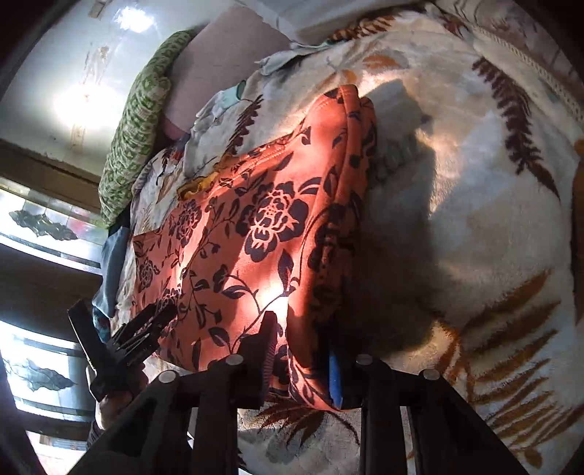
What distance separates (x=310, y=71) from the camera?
26.4 centimetres

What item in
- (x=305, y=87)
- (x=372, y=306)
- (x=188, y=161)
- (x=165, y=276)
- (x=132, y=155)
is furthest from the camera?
(x=132, y=155)

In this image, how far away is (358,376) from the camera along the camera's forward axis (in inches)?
2.92

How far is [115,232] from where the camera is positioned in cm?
67.0

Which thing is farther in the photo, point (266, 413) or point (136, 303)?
point (136, 303)

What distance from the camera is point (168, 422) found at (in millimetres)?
46

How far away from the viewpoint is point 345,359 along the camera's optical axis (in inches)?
3.22

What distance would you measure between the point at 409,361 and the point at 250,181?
209 millimetres

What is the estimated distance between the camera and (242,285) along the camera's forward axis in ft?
0.60

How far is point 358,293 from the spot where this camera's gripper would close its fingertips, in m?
0.04

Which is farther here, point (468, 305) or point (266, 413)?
point (266, 413)

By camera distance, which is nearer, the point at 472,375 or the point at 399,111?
the point at 472,375

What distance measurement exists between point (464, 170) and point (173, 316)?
1.052 ft

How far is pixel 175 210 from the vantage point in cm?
33.6

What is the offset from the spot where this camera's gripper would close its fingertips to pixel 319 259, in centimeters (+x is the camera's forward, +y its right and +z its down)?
(-2.2, 1.0, -3.5)

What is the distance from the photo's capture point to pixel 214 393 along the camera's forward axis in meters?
0.06

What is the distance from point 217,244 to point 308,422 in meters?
0.19

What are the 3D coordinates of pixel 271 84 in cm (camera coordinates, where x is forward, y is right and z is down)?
(30.6, -4.4, -30.2)

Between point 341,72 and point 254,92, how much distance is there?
0.650 feet

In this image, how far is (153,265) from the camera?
35.4 cm

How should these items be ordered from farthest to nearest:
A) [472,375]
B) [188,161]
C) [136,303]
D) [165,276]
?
[188,161]
[136,303]
[165,276]
[472,375]

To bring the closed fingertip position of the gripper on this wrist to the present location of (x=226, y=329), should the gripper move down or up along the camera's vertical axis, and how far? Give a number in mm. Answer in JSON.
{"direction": "down", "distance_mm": 27}

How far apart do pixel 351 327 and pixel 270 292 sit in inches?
2.62

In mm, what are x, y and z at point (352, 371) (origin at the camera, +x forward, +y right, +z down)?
(77, 21, 44)

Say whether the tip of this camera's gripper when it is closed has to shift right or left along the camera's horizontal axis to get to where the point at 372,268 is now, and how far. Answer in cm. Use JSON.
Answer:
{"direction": "right", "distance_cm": 4.6}

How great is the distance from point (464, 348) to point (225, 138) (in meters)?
0.43

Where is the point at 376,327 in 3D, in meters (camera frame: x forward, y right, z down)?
(0.122, 0.047, 0.041)
